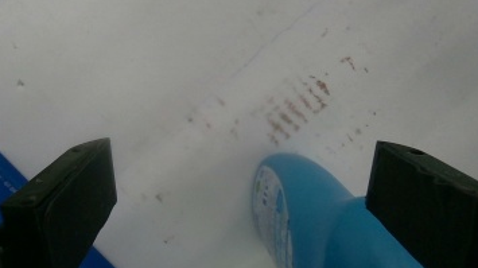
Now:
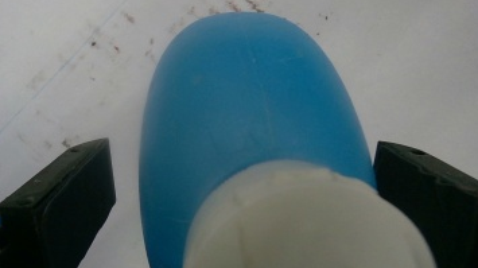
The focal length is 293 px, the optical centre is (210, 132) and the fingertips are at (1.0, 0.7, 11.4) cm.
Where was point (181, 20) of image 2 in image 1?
[261, 107]
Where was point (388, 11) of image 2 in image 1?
[423, 112]
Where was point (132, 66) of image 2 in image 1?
[219, 140]
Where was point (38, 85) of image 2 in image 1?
[142, 149]
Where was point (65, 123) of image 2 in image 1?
[160, 180]
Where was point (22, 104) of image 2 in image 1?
[127, 163]
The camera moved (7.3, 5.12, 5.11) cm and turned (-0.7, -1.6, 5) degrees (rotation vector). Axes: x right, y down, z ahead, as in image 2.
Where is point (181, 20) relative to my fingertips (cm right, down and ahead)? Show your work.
In image 1: (261, 107)
Lens distortion: small
With the camera's turn undone = (261, 107) rotated by (0.7, 1.6, -5) degrees = (267, 99)
Parallax in x = 267 - 181 = 86 px
Pixels from centre = 267 - 210 = 57 px
Depth = (focal length × move right - pixels from centre × move ahead) / parallax = (293 × 7.3 - 57 × 5.11) / 86 = (2138.9 - 291.27) / 86 = 1847.63 / 86 = 21.5 cm
Right of the camera = (x - centre x) × depth / focal length = (181 - 210) × 21.5 / 293 = -2.1 cm
Down from the camera = (y - centre y) × depth / focal length = (20 - 132) × 21.5 / 293 = -8.2 cm
From the fingertips = (right, down, depth) - fingertips = (-2.1, -8.2, 21.5) - (1.0, 0.7, 11.4) = (-3.1, -8.9, 10.1) cm
Between the fingers? no
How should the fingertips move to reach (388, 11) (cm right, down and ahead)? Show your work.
In image 1: (423, 112)
Lens distortion: small
With the camera's turn undone = (423, 112) rotated by (0.7, 1.6, -5) degrees = (433, 89)
Parallax in y = 89 - 11 = 78 px
Pixels from centre = 89 - 132 = -43 px
Depth = (focal length × move down - pixels from centre × move ahead) / parallax = (293 × 5.12 - (-43) × 5.11) / 78 = (1500.16 - (-219.73)) / 78 = 1719.89 / 78 = 22.0 cm
Right of the camera ≈ 13.5 cm
Down from the camera ≈ -9.2 cm
From the fingertips = (right, down, depth) - fingertips = (13.5, -9.2, 22.0) - (1.0, 0.7, 11.4) = (12.5, -9.9, 10.6) cm
Between the fingers? no
